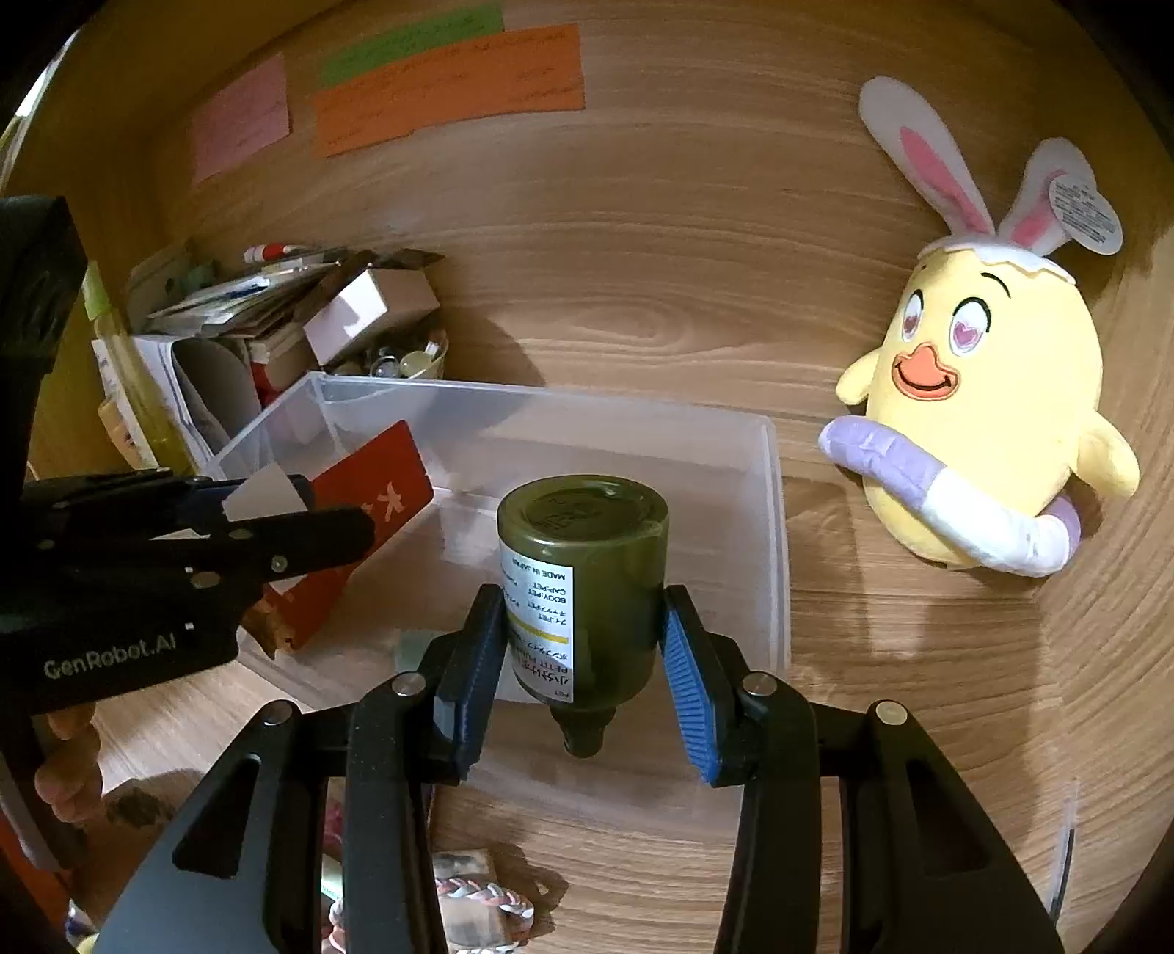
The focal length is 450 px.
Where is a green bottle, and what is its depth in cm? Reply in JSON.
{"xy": [585, 541], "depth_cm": 9.1}
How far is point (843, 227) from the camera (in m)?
0.212
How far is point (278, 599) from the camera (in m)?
0.165
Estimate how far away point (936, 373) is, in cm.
15.4
